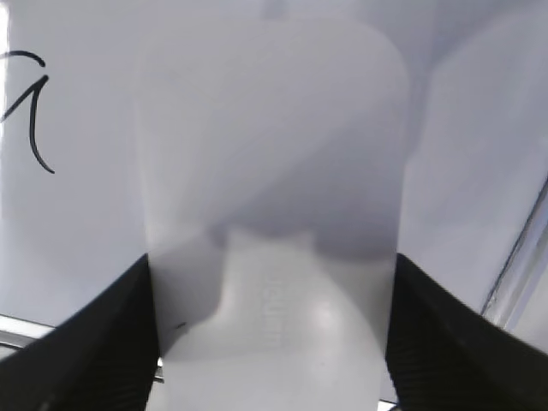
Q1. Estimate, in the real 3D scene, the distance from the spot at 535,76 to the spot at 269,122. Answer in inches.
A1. 6.2in

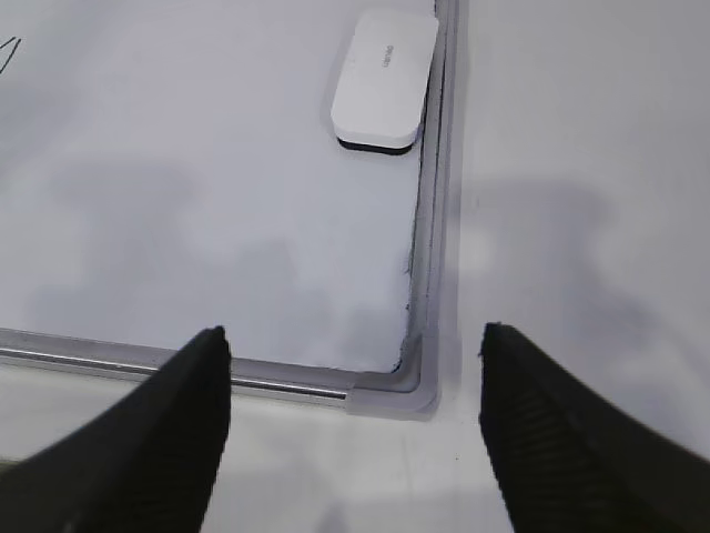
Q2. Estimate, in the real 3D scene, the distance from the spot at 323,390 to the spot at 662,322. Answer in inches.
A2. 7.9in

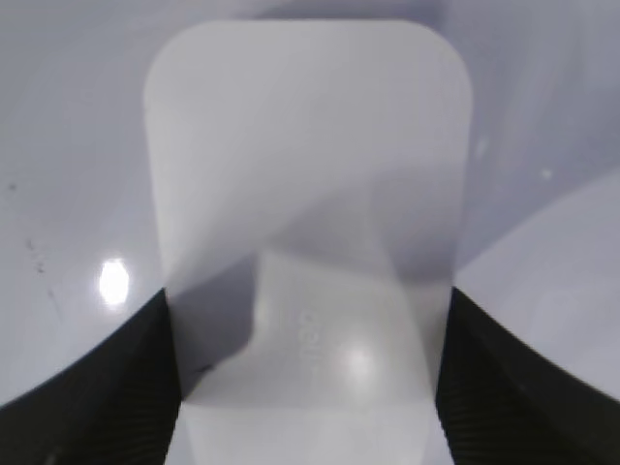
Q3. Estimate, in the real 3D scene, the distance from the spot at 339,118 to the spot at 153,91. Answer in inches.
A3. 1.4in

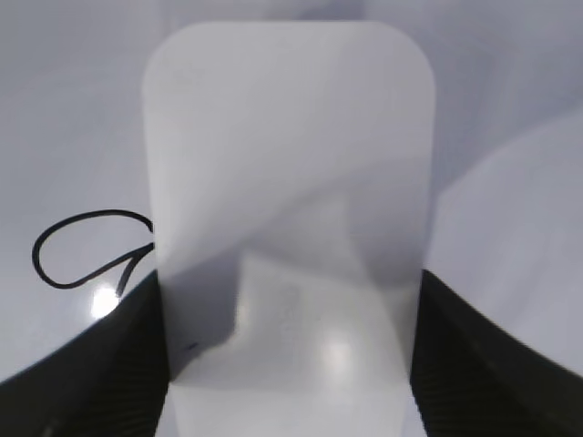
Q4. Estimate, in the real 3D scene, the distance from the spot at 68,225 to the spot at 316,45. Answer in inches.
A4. 4.6in

